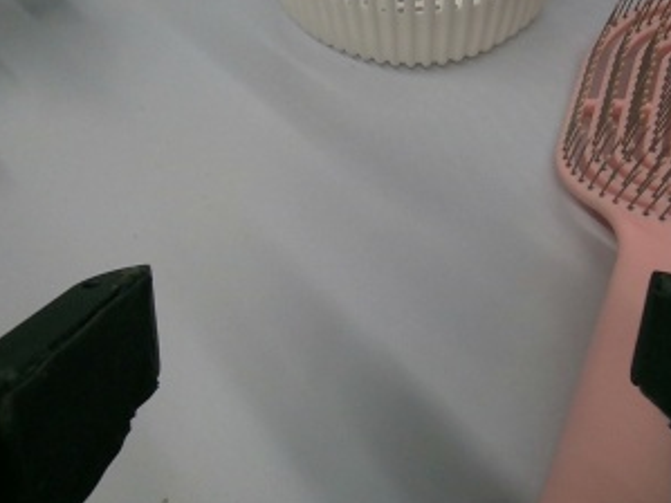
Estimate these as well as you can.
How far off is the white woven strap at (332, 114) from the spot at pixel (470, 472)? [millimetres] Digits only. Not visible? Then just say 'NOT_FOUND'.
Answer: NOT_FOUND
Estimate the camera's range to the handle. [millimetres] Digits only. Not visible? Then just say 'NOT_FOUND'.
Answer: 127
